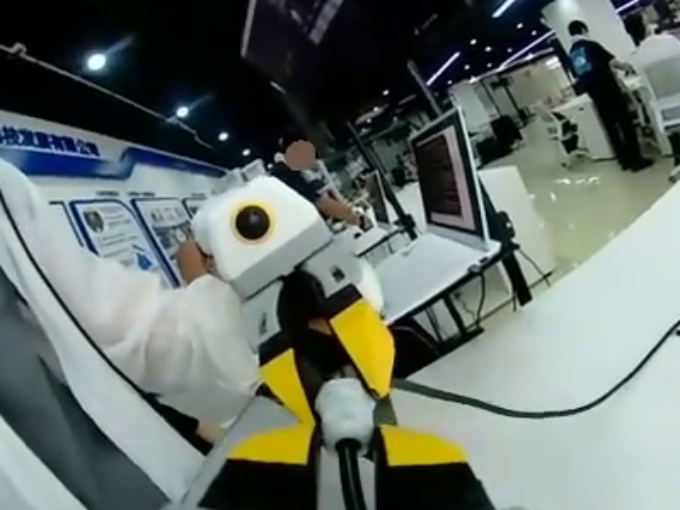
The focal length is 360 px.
Query: How about the gland, does it exceed 8 millimetres across? Return a boolean.
Result: true
